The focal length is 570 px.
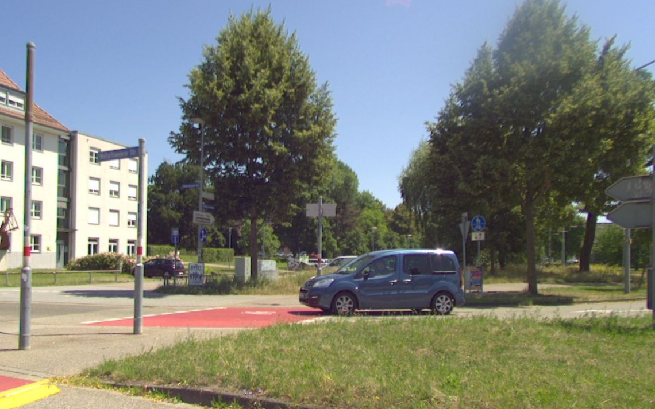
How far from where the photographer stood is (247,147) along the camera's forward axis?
23072 millimetres

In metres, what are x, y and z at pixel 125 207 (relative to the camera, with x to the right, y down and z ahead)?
(-19.94, 0.26, 54.55)

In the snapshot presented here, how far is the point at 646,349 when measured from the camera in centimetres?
914

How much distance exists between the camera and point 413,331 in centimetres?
1038

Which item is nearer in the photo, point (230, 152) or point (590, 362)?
point (590, 362)

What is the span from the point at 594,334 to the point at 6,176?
43.7 metres

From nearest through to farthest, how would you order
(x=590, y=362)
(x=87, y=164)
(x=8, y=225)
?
(x=590, y=362) < (x=8, y=225) < (x=87, y=164)

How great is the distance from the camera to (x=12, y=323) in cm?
1197

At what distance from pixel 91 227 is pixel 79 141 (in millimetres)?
7484

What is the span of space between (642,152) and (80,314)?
20209 mm

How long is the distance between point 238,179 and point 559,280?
23.9m

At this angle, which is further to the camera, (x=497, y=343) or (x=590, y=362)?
(x=497, y=343)

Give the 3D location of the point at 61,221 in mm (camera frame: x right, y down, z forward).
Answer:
(-23026, 1330, 47028)

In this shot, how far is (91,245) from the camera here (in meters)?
49.6

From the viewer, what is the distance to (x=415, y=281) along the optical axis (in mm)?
15273

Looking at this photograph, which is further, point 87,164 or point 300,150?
point 87,164

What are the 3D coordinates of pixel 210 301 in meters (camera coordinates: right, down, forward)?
(-4.28, 3.44, 20.42)

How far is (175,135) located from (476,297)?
46.2ft

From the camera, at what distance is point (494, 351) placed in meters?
8.43

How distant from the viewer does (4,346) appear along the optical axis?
28.4ft

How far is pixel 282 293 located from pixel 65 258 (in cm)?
3188

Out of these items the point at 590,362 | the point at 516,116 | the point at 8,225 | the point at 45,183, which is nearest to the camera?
the point at 590,362

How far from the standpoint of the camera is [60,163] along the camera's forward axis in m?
46.5
